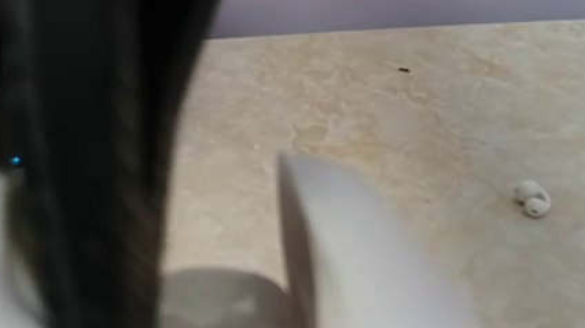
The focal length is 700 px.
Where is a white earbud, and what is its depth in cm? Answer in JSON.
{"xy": [536, 203], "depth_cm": 44.0}
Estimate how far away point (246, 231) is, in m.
0.463
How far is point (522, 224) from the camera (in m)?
0.432
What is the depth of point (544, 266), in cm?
39.8
